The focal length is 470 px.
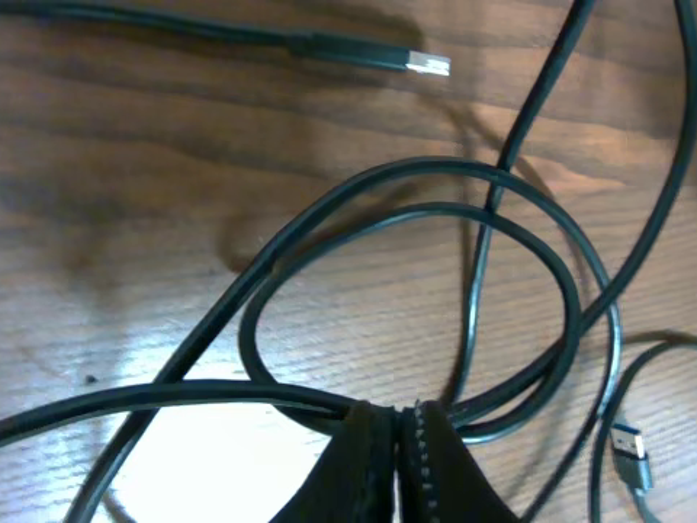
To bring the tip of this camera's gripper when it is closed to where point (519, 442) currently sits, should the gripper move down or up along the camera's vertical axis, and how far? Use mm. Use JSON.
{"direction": "down", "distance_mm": 40}

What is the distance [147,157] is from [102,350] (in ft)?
0.18

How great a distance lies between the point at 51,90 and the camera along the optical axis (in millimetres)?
122

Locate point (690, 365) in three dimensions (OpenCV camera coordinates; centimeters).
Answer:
(16.9, 5.2, 21.6)

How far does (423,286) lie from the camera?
0.532 feet

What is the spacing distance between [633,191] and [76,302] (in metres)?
0.20

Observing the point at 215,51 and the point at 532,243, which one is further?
the point at 532,243

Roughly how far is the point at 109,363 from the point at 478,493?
112mm

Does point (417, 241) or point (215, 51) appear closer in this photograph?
point (215, 51)

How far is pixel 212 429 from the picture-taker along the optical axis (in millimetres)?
147

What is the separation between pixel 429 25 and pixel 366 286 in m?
0.09

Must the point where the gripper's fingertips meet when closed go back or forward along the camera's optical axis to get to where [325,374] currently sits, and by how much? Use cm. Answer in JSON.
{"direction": "forward", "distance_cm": 6.1}

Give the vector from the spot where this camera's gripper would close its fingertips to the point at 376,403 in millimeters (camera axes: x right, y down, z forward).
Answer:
(1, 15, 69)

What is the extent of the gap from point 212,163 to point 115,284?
0.137 ft

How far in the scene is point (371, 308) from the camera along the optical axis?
0.16 m

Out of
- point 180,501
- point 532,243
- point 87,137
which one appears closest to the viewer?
point 87,137

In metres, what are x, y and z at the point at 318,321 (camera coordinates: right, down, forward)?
(-0.009, 0.019, 0.152)

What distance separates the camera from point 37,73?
12.1 centimetres

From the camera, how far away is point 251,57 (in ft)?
0.44

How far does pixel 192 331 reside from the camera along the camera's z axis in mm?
141

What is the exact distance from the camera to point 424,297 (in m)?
0.16

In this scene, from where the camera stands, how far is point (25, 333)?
0.422ft

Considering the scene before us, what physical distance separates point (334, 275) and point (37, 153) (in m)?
0.08

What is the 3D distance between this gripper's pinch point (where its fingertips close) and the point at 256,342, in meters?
0.07

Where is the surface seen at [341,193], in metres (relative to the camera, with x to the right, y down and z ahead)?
(-0.002, -0.021, 0.147)

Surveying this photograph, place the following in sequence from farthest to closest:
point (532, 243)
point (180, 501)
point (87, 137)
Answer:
point (532, 243) → point (180, 501) → point (87, 137)
